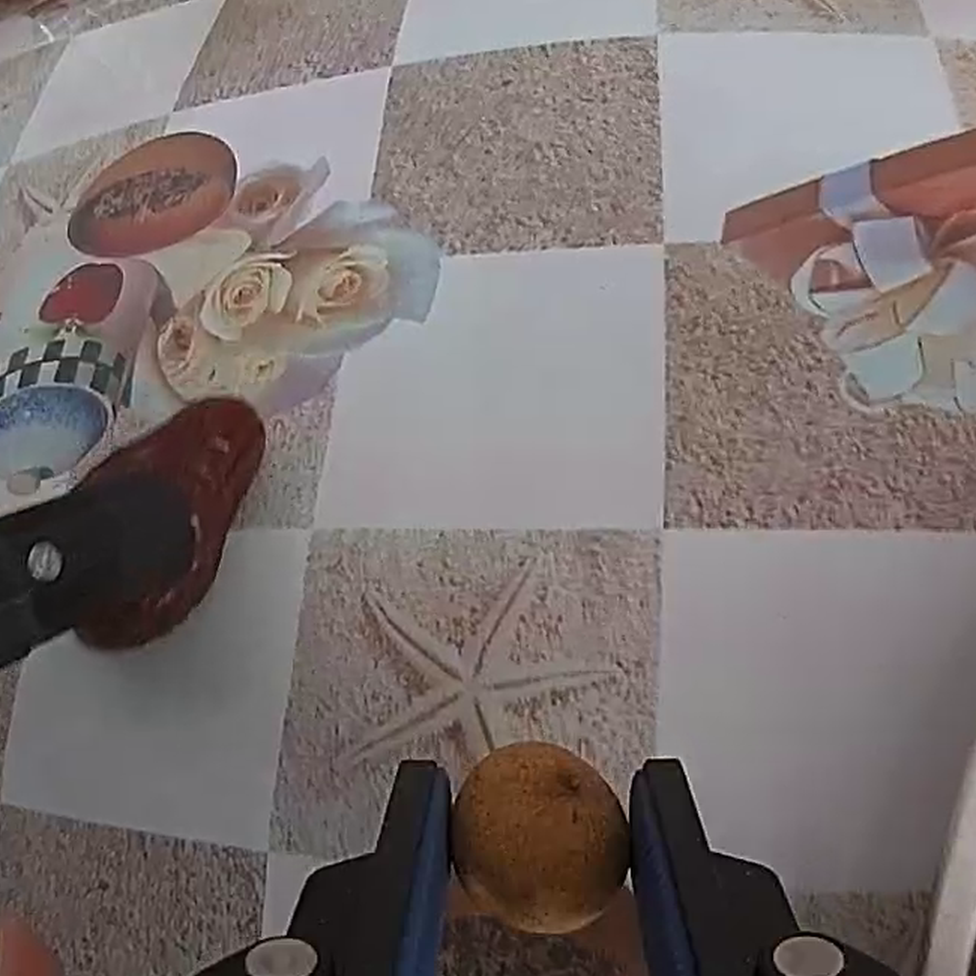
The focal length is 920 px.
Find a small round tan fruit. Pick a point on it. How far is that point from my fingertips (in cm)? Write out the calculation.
Where the fingertips would meet: at (536, 805), depth ≈ 12.9 cm
Small round tan fruit: at (536, 823), depth ≈ 11.4 cm
Forward = object depth − fingertip depth = 11.4 − 12.9 = -1.5 cm
Right of the fingertips ≈ 0.0 cm
Down from the fingertips ≈ -0.2 cm
Total distance = √(forward² + right² + down²) = √((-1.5)² + 0.0² + (-0.2)²) = 1.5 cm
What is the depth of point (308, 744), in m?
0.158
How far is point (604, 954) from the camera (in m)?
0.136
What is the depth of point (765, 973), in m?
0.079
